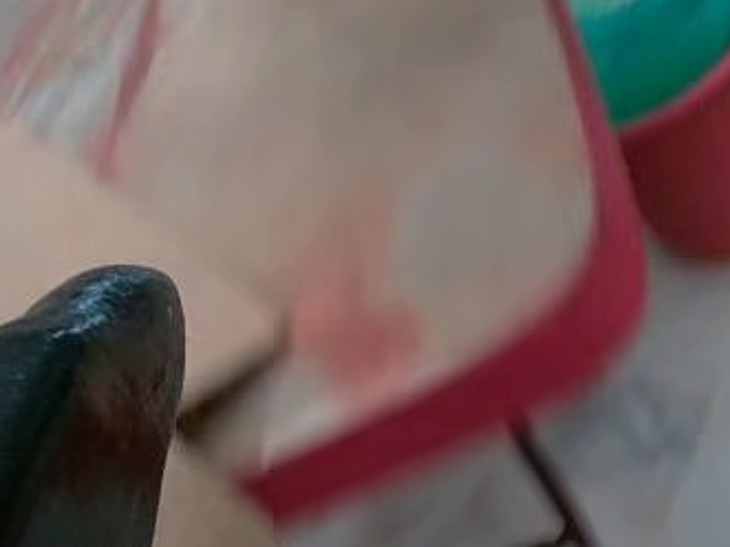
Input: is the point at (477, 58) more distant from the lens than the point at (682, 391)
Output: no
Input: Roughly how far is the point at (603, 464) from the small red bin at (711, 142) in the actual scene? Round it.
Output: approximately 12 inches
Input: What's the spatial distance between the point at (682, 391) and the point at (422, 197)? Round it.
Output: approximately 29 inches
Input: 20 inches — is the small red bin at (711, 142) closer than that to the camera?
Output: no
